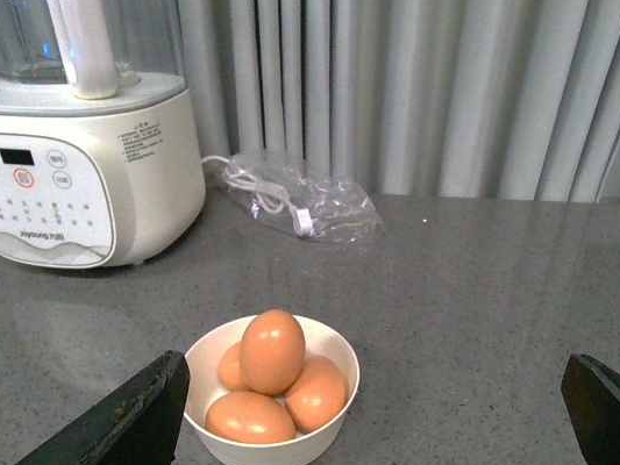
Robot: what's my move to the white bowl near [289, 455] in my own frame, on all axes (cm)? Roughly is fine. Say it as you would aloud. three centimetres left, then sixteen centimetres down, then ten centimetres forward
